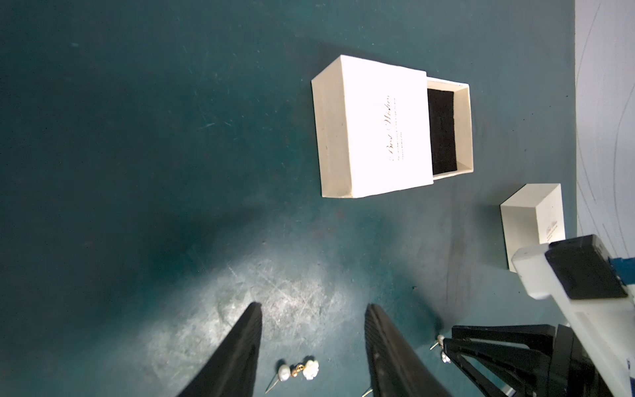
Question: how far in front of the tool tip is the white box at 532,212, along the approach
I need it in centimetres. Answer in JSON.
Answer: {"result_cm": 16.3}

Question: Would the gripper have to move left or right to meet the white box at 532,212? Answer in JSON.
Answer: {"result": "right"}

